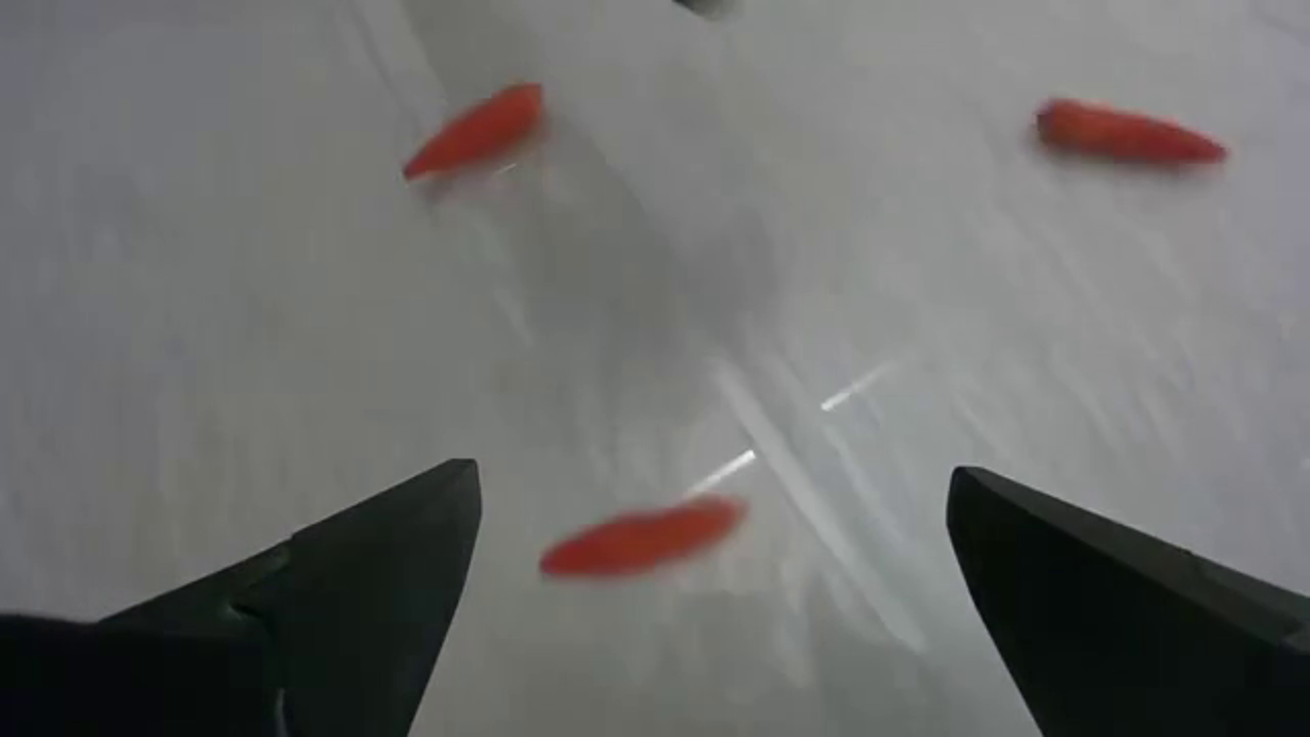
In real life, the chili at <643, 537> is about 6.1cm long.
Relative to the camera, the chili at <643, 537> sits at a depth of 18.9cm.
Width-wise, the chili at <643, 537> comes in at 1.7cm.
